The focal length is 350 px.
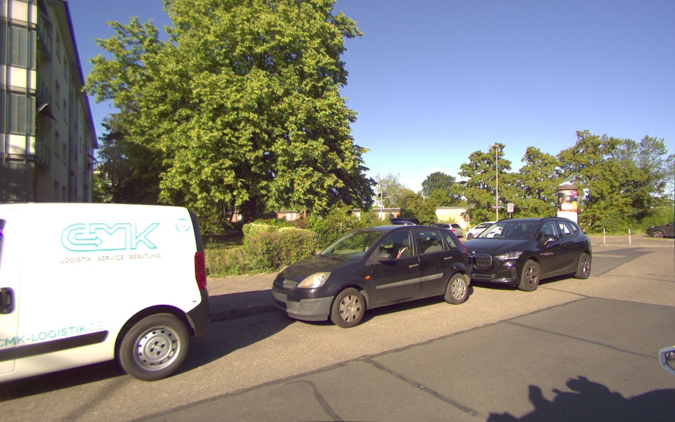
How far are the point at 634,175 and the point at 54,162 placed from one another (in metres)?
47.5

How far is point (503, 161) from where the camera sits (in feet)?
119

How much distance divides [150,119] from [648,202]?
50.9 meters

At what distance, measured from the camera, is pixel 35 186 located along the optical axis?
676 inches

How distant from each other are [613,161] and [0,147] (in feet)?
146

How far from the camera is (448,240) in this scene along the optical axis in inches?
256

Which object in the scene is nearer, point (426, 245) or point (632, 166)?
point (426, 245)

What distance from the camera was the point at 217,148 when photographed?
14.0 metres

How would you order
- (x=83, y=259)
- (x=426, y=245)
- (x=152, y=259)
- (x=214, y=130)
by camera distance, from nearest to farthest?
(x=83, y=259) → (x=152, y=259) → (x=426, y=245) → (x=214, y=130)

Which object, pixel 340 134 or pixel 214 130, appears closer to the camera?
pixel 214 130

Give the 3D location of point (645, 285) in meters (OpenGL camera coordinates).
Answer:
(6.36, -1.43, -7.20)

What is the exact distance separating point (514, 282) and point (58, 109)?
83.4 feet

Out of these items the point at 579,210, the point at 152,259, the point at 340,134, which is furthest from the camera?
the point at 579,210

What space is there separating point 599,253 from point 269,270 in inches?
501

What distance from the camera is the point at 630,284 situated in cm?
721

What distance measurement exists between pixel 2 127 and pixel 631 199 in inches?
1942

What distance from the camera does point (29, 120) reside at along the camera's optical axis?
1443 cm

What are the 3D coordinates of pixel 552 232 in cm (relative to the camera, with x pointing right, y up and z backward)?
(495, -43, -808)

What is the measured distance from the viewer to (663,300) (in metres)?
5.96

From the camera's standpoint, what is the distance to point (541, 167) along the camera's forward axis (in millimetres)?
35396

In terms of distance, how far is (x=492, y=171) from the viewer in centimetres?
3785

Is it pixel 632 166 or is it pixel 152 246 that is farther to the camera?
pixel 632 166

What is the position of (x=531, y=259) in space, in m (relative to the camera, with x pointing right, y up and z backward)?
(4.21, -0.96, -7.60)
